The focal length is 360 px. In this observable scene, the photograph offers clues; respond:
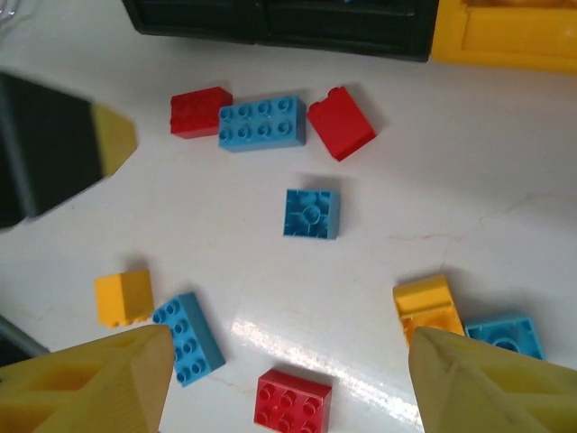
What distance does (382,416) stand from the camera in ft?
0.740

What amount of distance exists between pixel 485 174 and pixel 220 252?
19.4cm

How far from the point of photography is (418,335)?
0.291 feet

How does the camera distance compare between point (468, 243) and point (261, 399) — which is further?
point (261, 399)

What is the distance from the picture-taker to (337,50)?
0.229 m

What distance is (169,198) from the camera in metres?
0.309

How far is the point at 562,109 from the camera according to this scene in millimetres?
197

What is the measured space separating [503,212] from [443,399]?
16.5 cm

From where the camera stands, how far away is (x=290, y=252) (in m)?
0.259

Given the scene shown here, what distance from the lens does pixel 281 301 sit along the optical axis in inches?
10.21

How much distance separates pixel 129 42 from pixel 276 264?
26.4 centimetres

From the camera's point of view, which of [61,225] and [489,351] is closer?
[489,351]

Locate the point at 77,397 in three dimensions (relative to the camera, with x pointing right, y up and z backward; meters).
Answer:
(-0.035, -0.030, -0.059)

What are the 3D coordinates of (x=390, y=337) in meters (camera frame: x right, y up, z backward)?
(0.067, -0.078, -0.227)

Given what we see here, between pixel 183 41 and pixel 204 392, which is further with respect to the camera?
pixel 183 41

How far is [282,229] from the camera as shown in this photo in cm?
26.2

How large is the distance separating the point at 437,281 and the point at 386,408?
3.55 inches

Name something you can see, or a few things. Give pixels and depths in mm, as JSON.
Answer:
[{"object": "loose legos", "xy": [311, 214], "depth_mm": 241}]
